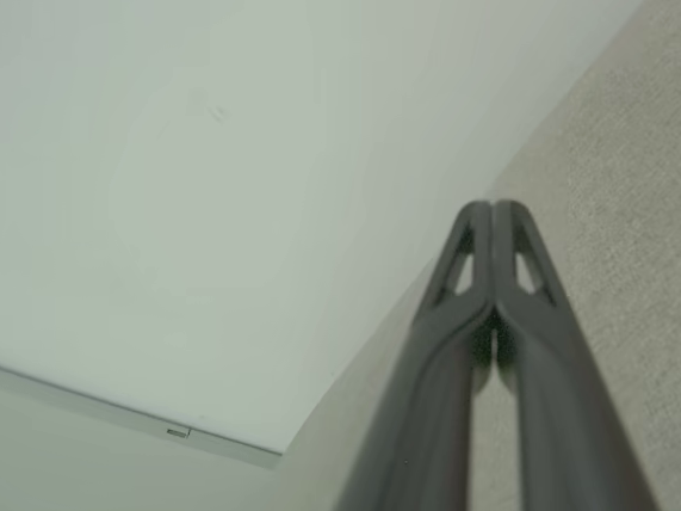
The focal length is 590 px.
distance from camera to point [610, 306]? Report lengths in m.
0.247
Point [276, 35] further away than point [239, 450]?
Nope.
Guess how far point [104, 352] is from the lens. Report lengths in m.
1.091
